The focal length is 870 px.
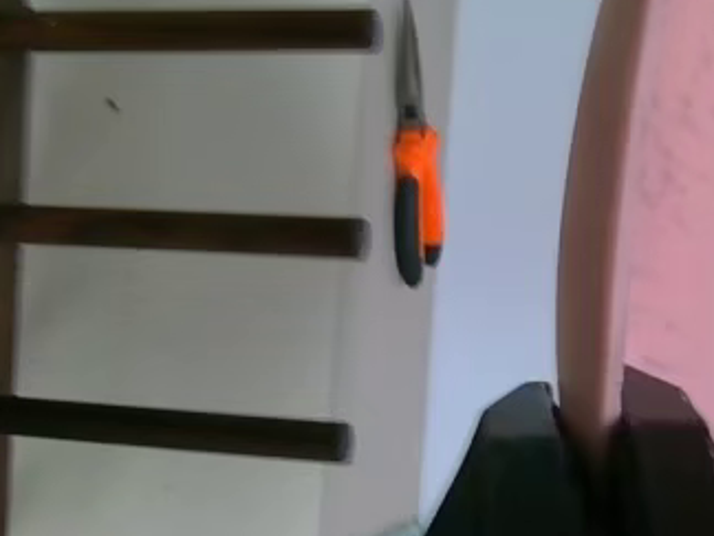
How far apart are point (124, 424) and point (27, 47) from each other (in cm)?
6.9

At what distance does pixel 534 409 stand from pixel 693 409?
0.01 m

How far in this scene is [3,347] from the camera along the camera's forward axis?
0.18 metres

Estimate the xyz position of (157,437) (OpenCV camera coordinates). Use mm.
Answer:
(-36, 31, 162)

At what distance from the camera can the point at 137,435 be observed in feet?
0.53

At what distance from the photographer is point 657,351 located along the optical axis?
10.5 centimetres

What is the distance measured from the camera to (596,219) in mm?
74

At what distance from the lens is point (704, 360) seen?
4.29 inches

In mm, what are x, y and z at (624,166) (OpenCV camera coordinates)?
(23, -9, 73)

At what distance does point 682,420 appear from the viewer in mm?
72

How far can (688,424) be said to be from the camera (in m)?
0.07

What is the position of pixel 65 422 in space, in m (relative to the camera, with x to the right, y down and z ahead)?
(-0.052, 0.028, 0.164)

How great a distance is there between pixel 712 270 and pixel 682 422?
44 millimetres

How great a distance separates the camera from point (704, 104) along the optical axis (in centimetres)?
10.8

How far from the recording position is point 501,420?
0.08 meters
